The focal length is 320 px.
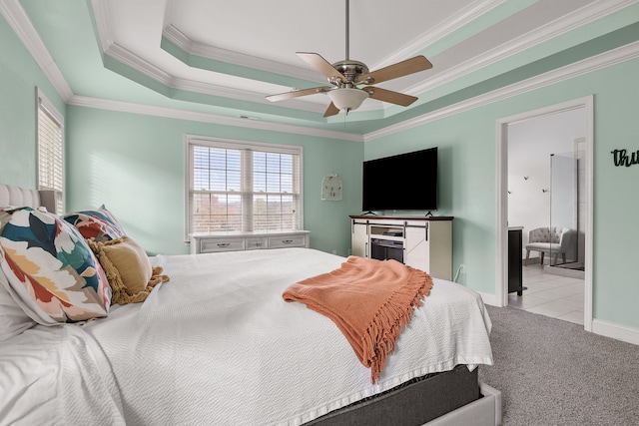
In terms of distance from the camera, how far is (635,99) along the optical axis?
2.69 m

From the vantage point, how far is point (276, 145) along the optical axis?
498cm

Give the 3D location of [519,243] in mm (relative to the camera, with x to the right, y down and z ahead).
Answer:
(2623, 406, 4188)

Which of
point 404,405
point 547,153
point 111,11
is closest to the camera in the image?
point 404,405

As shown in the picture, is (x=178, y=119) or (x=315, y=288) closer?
(x=315, y=288)

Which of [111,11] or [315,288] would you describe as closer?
[315,288]

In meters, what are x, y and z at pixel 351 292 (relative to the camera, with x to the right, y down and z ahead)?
(0.15, 0.37, 1.48)

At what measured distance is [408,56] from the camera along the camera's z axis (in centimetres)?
330

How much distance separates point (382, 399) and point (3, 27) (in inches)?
121

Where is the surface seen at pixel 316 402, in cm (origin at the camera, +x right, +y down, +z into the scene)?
(-1, 65, 110)

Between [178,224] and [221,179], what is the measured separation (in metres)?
0.88

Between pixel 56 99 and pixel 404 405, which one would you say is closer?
pixel 404 405

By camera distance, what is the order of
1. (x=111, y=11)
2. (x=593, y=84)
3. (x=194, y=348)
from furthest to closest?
(x=593, y=84) > (x=111, y=11) > (x=194, y=348)

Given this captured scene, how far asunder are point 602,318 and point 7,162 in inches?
194

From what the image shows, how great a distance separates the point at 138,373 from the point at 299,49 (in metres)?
3.27

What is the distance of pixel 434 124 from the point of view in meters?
4.51

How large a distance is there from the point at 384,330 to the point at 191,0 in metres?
2.83

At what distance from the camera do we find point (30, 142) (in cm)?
260

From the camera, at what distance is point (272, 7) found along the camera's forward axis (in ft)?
8.71

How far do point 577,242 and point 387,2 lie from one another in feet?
18.1

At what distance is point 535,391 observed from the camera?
78.0 inches

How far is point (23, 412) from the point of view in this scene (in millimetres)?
763

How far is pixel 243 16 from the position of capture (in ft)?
9.08
